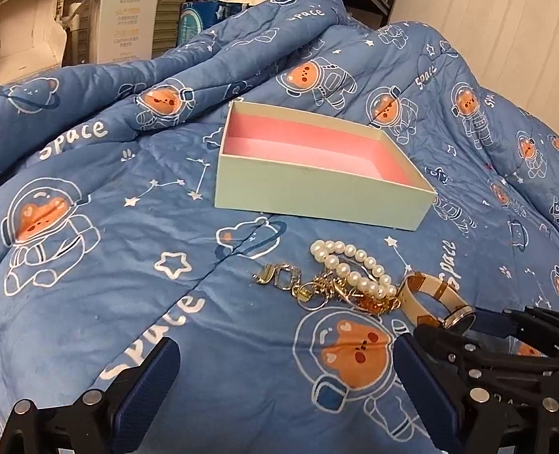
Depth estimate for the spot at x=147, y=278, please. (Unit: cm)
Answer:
15.6
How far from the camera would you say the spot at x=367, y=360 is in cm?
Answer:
14.5
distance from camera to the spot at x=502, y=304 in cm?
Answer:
21.2
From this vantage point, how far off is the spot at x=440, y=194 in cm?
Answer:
35.8
